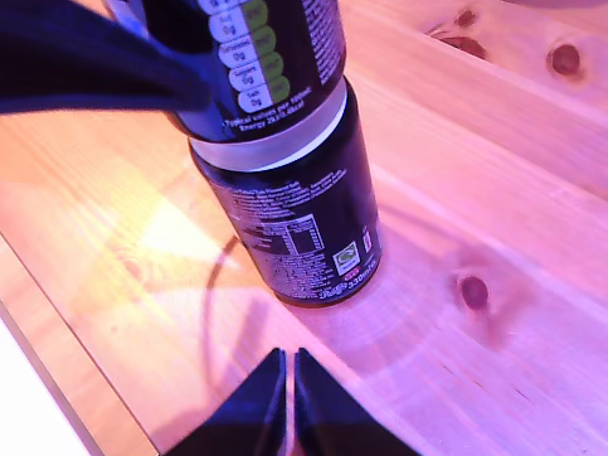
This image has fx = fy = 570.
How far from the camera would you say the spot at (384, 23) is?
Somewhere near 379mm.
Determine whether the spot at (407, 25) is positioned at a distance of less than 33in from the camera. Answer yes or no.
Yes.
